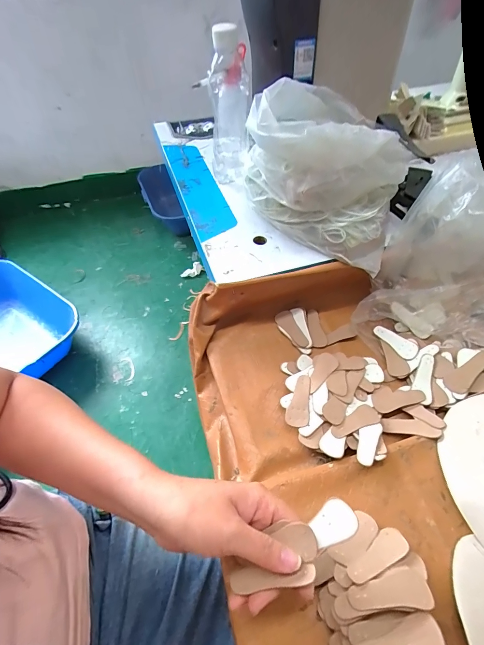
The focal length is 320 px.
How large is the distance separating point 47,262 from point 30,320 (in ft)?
1.072

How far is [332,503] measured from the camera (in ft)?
0.746

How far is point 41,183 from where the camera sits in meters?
1.690

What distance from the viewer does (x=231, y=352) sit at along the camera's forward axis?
408mm

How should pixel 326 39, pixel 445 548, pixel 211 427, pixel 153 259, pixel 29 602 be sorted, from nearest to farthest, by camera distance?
pixel 29 602 < pixel 445 548 < pixel 211 427 < pixel 326 39 < pixel 153 259

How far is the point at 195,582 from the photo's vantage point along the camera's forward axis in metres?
0.351

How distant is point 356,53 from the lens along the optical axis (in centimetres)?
47.2

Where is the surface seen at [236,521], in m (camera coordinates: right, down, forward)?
(-0.003, 0.136, 0.217)

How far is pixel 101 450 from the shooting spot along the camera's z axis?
0.265m

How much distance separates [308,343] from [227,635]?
33.2cm

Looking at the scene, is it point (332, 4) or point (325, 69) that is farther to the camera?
point (325, 69)

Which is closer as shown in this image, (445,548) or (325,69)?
(445,548)

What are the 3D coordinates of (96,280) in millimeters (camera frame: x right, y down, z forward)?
(-687, -197, 1497)

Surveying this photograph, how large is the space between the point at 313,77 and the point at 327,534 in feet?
1.863

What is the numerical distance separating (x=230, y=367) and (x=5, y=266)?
1289mm

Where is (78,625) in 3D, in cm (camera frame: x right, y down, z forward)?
(-13.3, 24.8, 25.9)

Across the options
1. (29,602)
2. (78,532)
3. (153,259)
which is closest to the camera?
(29,602)

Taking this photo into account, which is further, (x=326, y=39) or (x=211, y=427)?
(x=326, y=39)

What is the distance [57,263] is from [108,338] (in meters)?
0.540

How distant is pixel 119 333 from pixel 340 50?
45.29 inches

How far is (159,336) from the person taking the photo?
1292 mm

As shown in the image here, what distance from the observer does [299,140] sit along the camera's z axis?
32.8 cm

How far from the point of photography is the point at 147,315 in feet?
4.453
